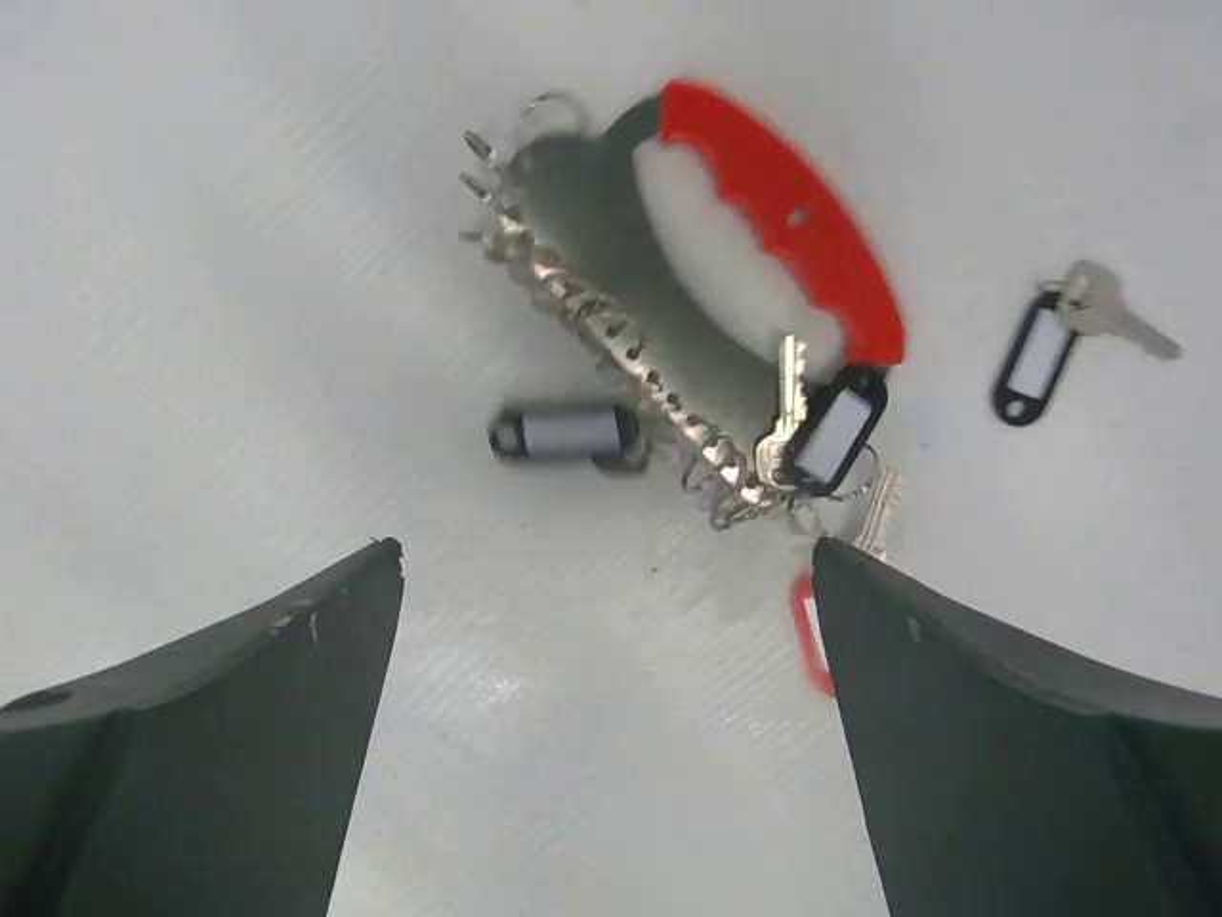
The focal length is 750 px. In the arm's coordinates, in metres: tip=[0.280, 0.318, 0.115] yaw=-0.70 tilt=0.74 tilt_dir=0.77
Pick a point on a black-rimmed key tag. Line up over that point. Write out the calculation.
Black-rimmed key tag: pixel (846, 409)
Going straight down, the gripper lands at: (581, 475)
Gap right in the picture ≈ 0.090 m
Gap up in the picture ≈ 0.022 m
Picture right, in the arm's axes = (cos(yaw), sin(yaw)) = (cos(-0.70), sin(-0.70)) = (0.765, -0.644)
Picture up, in the arm's axes = (-sin(yaw), cos(yaw)) = (0.644, 0.765)
Move = gap right × picture right + gap up × picture up = 0.090 × (0.765, -0.644) + 0.022 × (0.644, 0.765) = (0.083, -0.041) m
Target = tip + move = (0.280, 0.318) + (0.083, -0.041) = (0.363, 0.277) m
Distance to move = √(0.083² + (-0.041)²) = 0.093 m
Lined up before the move (within 0.02 m)? 0.093 ≥ 0.02, so no
